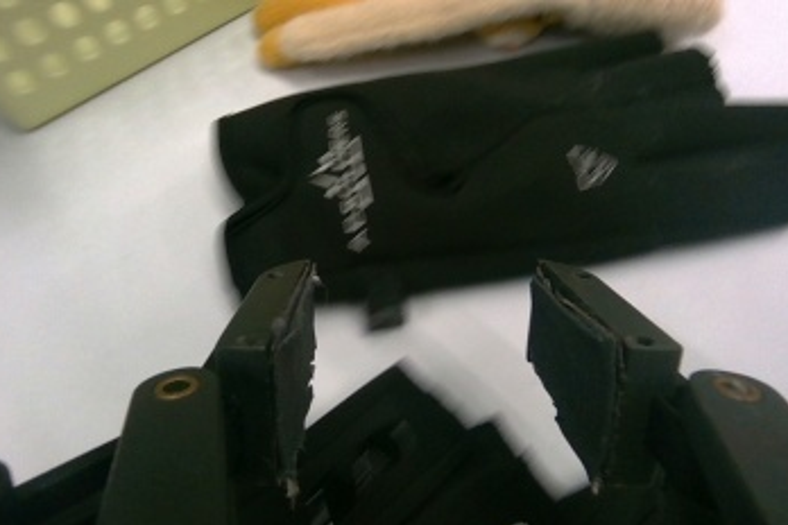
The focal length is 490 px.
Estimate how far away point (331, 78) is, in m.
0.222
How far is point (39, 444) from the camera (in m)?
0.148
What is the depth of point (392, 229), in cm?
15.2
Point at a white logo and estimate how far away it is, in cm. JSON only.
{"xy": [338, 175], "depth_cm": 15.9}
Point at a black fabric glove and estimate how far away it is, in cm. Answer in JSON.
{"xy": [571, 155], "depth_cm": 16.0}
